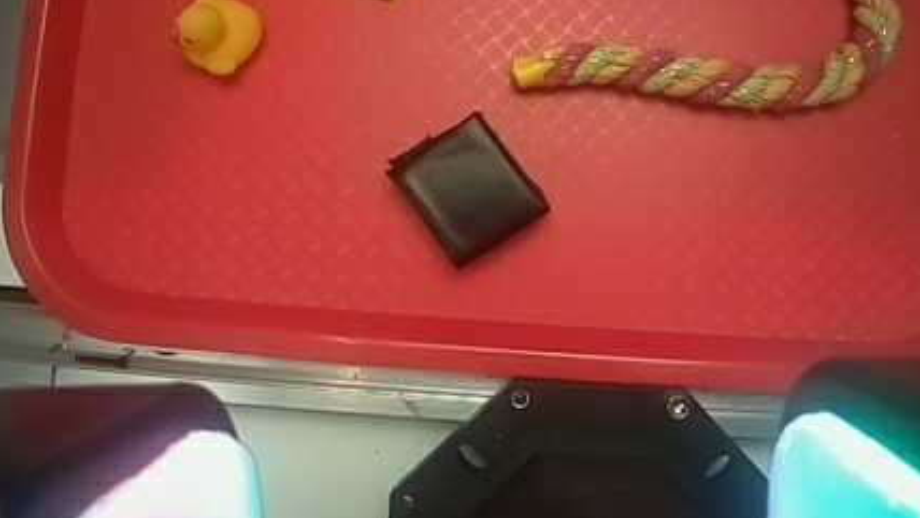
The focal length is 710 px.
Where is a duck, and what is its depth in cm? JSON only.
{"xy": [218, 31], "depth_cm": 27.7}
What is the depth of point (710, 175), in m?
0.292
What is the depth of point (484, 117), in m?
0.296
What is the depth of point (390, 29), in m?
0.300
